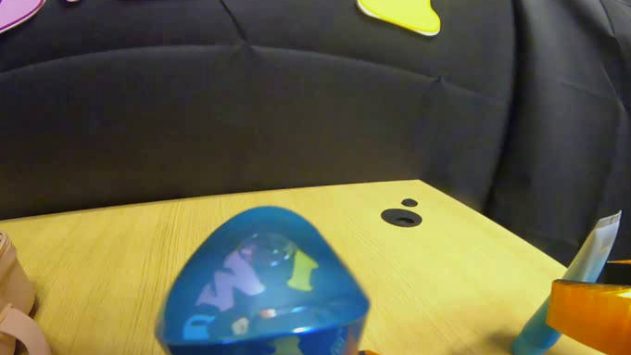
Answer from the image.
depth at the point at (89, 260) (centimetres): 24.2
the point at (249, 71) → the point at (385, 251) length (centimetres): 28.7
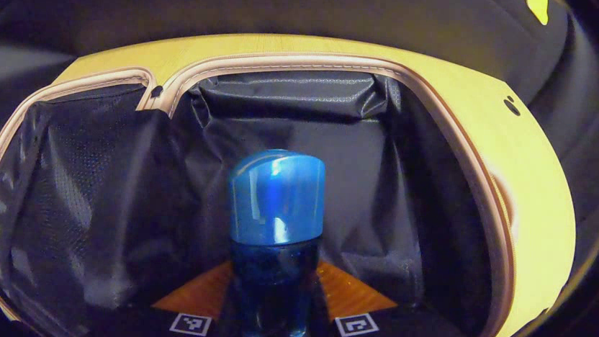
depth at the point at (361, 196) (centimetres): 18.6
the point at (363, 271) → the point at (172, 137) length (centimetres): 17.9
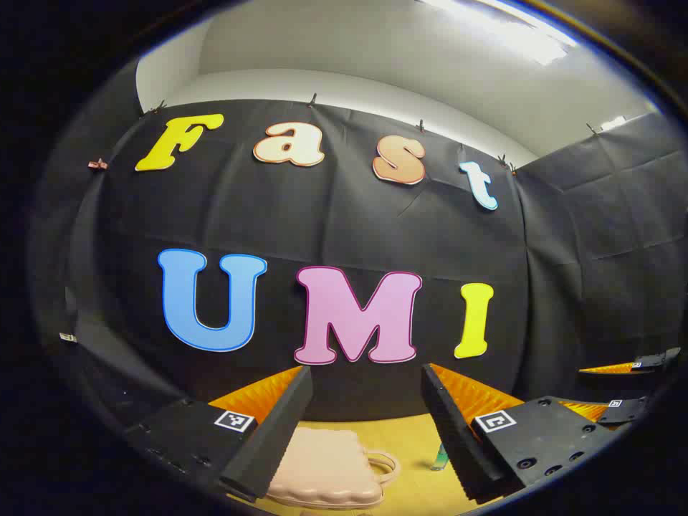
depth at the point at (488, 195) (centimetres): 89.4
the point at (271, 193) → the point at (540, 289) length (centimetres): 115.8
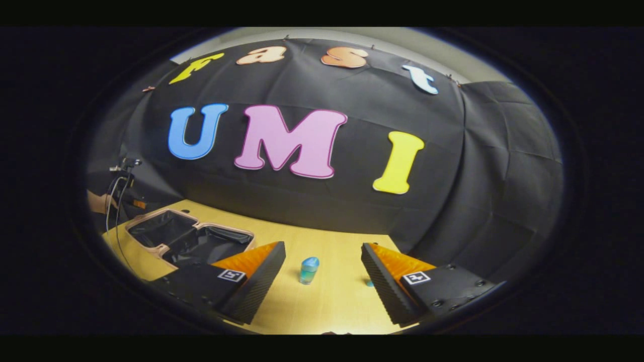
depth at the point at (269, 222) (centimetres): 66.7
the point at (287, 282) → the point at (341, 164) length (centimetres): 45.7
